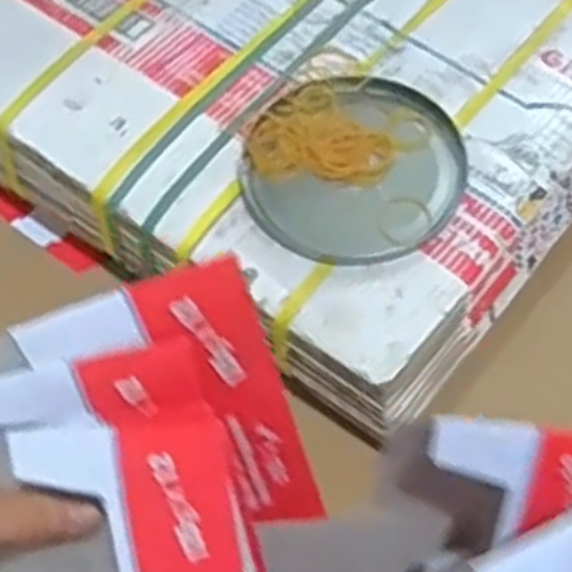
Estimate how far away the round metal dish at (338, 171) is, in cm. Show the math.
Edges: (239, 170), (467, 170)
Real size ~ 17.7 cm
Size in pixels = 467 - 239 = 228 px
Focal length ~ 950 px
Depth = focal length * real size / size in pixels = 950 * 17.7 / 228 = 73.8 cm
